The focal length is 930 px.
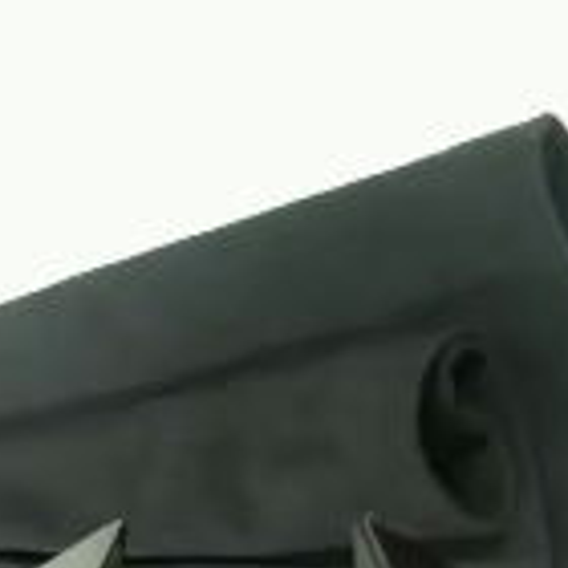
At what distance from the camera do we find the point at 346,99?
0.223 meters

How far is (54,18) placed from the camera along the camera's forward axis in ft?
0.937

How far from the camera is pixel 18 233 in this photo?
1.022ft

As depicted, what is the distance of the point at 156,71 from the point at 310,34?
53 mm

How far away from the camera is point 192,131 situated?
0.255 metres

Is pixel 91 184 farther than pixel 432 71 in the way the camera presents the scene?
Yes

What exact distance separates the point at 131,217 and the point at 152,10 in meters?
0.058

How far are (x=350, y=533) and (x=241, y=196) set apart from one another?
3.62 inches

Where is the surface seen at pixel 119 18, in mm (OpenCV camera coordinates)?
(-46, -75, 267)

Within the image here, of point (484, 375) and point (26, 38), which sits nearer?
point (484, 375)

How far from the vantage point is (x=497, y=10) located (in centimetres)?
19.7

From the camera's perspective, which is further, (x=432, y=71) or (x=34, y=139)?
(x=34, y=139)

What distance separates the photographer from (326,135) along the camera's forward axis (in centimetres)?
22.8

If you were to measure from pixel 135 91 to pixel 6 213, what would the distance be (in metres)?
0.077

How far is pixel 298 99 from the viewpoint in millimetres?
232

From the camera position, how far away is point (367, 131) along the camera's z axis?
22.0cm

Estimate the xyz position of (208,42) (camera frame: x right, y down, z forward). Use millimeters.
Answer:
(-20, -62, 247)

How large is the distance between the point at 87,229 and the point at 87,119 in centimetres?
3.3

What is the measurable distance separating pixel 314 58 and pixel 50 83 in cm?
10.2

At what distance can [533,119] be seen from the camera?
19.6cm

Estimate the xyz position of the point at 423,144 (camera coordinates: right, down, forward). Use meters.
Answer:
(0.031, -0.031, 0.211)
